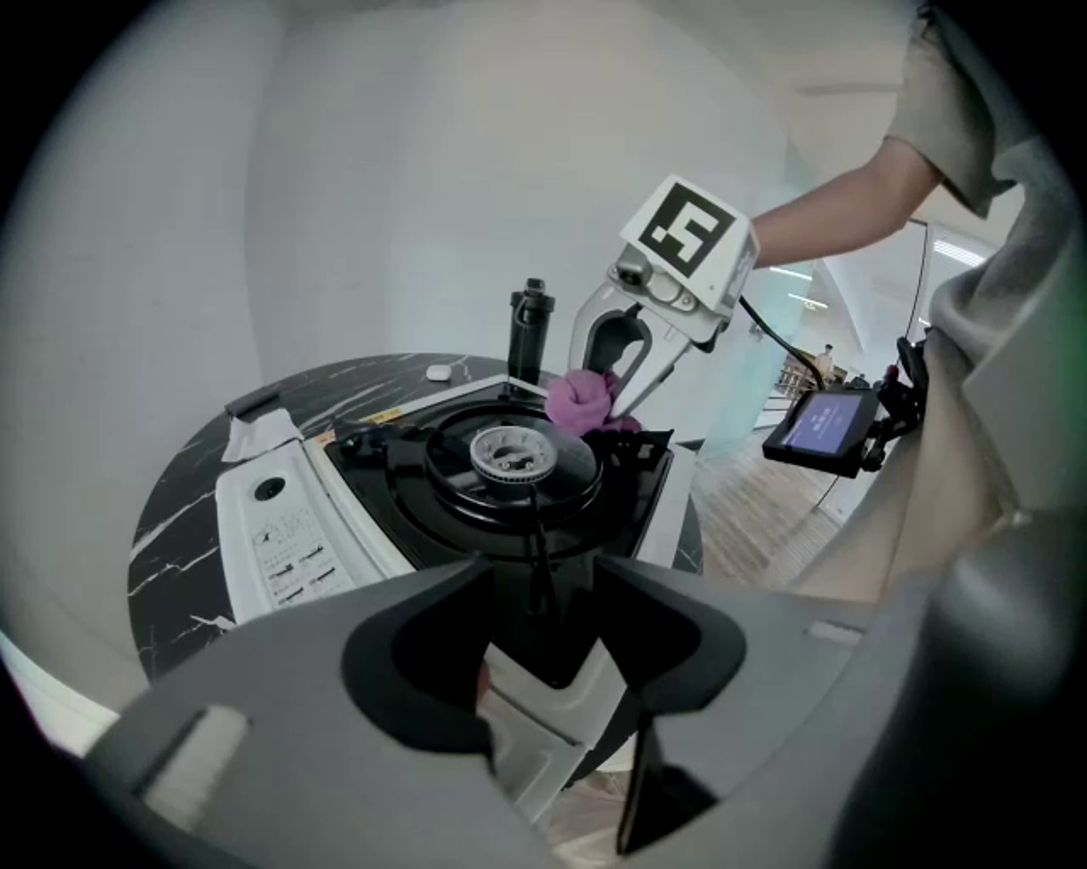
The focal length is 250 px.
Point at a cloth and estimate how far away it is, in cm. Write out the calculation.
Position in the image: (580, 399)
Endpoints: (587, 371), (594, 430)
Size in pixels = √((594 − 587)² + (430 − 371)²) = 59 px
Physical size ≈ 4.9 cm
Depth = focal length × physical size ÷ size in pixels = 250 × 4.9 ÷ 59 = 20.8 cm
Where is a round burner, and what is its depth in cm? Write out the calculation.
Position in the image: (506, 454)
Endpoints: (471, 455), (556, 455)
Size in pixels = 556 − 471 = 85 px
Physical size ≈ 6.4 cm
Depth = focal length × physical size ÷ size in pixels = 250 × 6.4 ÷ 85 = 18.8 cm
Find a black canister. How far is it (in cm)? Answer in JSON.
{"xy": [534, 306], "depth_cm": 44.6}
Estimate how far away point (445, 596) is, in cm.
7.5
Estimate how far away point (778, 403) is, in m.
2.695
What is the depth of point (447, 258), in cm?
72.2
